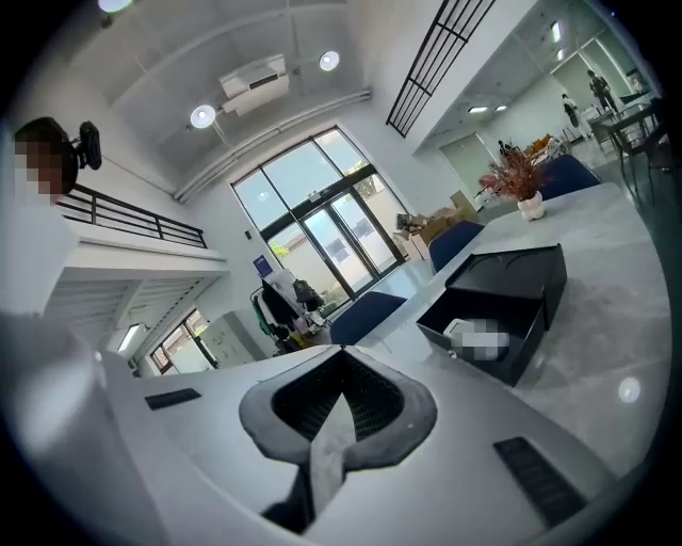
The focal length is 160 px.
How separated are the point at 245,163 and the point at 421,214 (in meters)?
4.556

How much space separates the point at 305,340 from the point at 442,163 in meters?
5.679

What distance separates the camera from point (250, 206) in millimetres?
3530

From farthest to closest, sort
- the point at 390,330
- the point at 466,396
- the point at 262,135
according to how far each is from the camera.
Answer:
the point at 262,135, the point at 390,330, the point at 466,396

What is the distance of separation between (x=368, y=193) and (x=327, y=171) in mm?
1186

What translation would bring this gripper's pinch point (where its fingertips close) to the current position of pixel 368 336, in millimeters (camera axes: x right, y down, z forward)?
(94, 179, 420)

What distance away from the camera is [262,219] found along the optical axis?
3.570 meters

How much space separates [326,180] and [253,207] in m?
1.944

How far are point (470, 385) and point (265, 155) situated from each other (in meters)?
4.911

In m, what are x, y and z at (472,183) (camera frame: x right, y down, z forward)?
(3.761, -2.466, 3.600)

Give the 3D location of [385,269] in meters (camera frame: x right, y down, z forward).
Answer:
(1.049, 0.006, 3.901)

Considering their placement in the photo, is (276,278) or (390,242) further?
(390,242)

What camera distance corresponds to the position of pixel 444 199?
12.019 feet

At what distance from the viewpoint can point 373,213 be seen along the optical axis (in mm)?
3851

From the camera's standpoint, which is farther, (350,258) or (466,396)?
(350,258)

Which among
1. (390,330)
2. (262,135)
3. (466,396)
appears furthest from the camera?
(262,135)

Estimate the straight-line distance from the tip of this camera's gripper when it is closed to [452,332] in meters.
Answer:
0.273

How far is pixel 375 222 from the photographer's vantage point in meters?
3.852

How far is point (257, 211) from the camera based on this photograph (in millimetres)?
3553

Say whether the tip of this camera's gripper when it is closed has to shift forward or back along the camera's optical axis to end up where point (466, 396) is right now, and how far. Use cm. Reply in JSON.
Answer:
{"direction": "forward", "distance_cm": 5.6}

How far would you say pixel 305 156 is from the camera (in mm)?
3671

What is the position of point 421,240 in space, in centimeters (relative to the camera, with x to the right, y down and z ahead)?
(148.5, -53.9, 284.4)

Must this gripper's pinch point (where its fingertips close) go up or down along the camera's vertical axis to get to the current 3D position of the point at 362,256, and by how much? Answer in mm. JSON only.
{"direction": "up", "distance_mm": 356}

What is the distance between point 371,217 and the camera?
384.3cm

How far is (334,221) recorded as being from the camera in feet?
12.412

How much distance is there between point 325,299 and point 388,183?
331.5cm
